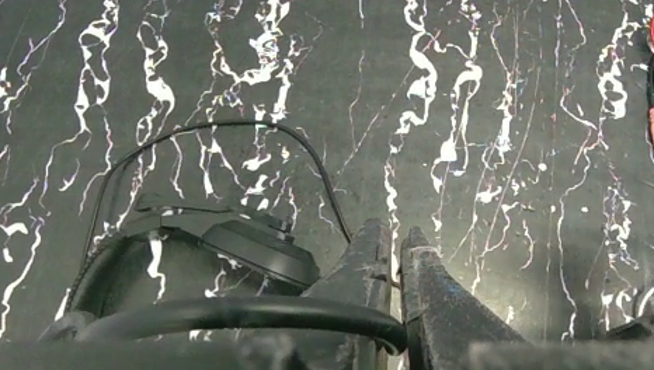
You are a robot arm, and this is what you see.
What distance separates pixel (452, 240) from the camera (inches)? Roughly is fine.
Somewhere near 19 inches.
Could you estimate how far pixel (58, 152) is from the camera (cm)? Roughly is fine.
Close to 51 centimetres.
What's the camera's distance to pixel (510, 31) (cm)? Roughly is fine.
Maybe 53 centimetres.
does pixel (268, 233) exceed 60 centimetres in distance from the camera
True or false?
false
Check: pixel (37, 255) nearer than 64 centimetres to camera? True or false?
true
